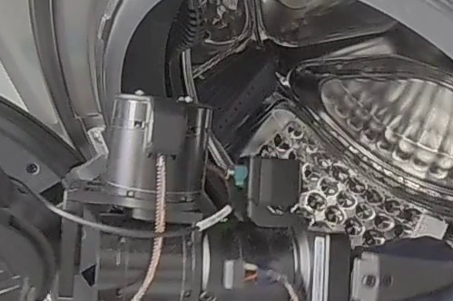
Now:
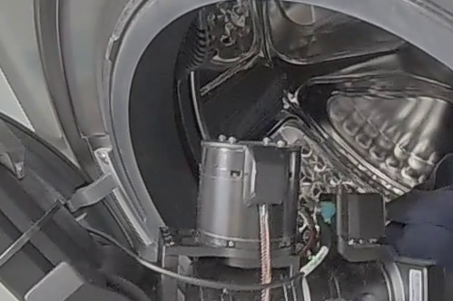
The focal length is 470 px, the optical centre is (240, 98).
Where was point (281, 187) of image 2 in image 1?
moved
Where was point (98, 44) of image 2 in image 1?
[91, 26]
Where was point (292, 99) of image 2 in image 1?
[284, 82]
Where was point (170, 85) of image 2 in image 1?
[161, 67]
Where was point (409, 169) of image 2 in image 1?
[400, 151]
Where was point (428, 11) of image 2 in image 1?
out of view
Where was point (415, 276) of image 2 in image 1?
moved
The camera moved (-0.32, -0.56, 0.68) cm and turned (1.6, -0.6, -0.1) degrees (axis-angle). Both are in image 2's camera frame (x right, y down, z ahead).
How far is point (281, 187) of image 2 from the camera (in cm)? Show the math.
In image 1: it moved, so can't triangulate
Depth: about 23.2 cm
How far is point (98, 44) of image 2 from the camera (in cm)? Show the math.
In image 1: (91, 26)
Lens distortion: too large to triangulate
Depth: about 29.6 cm
